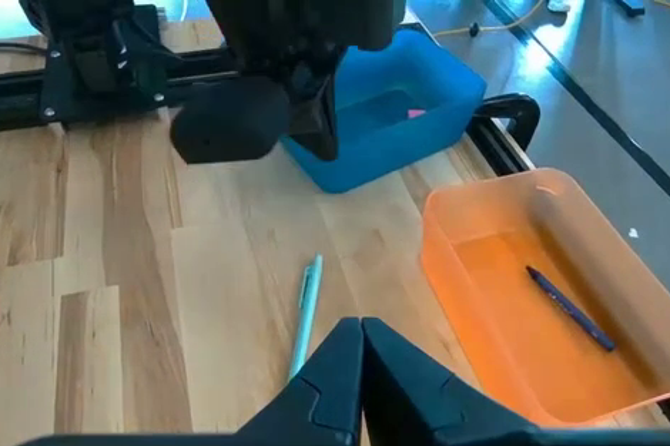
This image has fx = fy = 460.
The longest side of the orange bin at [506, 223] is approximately 8.1 inches.
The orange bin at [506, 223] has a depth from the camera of 16.0 inches.
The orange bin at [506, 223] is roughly 5.7 inches across.
